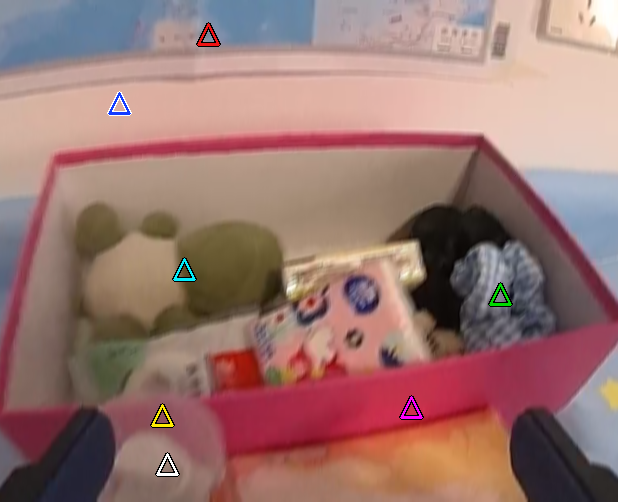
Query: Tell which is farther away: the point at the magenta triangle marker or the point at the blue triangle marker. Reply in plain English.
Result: The point at the blue triangle marker is further.
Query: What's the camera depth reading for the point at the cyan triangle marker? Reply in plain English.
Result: Its depth is about 26.8 cm.
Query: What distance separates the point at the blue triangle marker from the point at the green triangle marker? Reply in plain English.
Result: It comes to 26.1 cm.
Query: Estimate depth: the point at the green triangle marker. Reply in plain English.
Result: 23.7 cm, roughly.
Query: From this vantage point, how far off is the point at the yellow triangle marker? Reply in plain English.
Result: The depth is 13.3 cm.
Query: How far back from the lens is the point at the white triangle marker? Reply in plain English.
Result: It's about 12.1 cm away.
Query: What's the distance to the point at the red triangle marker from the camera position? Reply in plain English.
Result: Maybe 29.3 cm.
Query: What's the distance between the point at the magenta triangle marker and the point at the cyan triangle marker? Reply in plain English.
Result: Roughly 14.4 cm.
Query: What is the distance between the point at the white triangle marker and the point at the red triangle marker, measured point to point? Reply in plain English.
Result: About 26.1 cm, straight-line.
